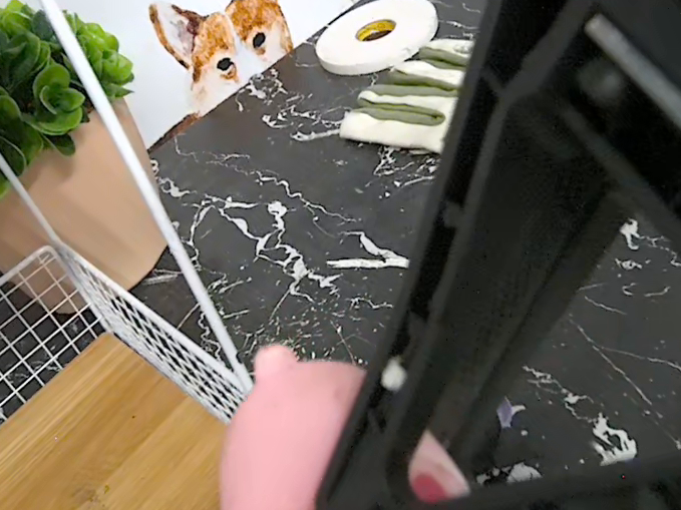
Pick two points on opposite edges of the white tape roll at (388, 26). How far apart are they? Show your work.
Physical size ≈ 11.8 cm
Opposite edges: (318, 55), (436, 16)
Size in the image = sqrt((436 - 318)^2 + (55 - 16)^2) = 124 px
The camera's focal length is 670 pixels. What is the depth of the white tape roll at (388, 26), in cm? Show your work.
Depth = focal length * physical size / size in the image = 670 * 11.8 / 124 = 63.8 cm
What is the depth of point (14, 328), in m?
0.480
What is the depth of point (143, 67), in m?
0.611
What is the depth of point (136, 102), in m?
0.615
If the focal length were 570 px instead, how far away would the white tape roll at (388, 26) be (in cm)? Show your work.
Depth = focal length * physical size / size in the image = 570 * 11.8 / 124 = 54.2 cm
